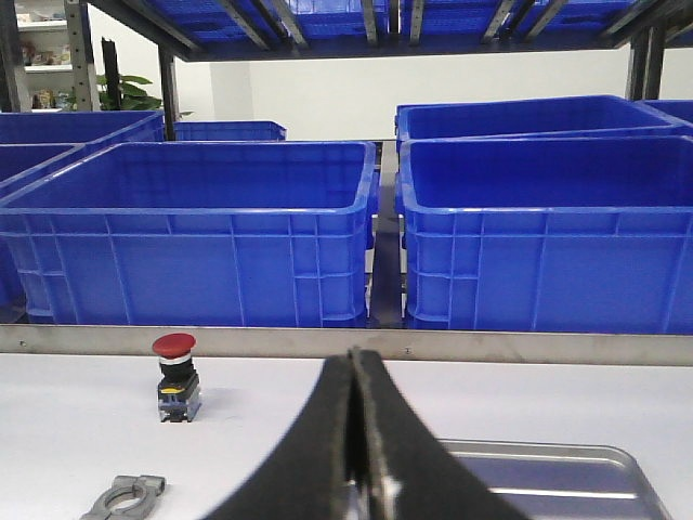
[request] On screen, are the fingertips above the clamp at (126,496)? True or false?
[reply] true
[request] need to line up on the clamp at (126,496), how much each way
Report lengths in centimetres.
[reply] left: 16.7, down: 24.6
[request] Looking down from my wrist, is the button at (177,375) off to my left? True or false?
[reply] true
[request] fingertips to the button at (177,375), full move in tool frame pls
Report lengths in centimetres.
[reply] left: 15.8, down: 21.2, forward: 32.1
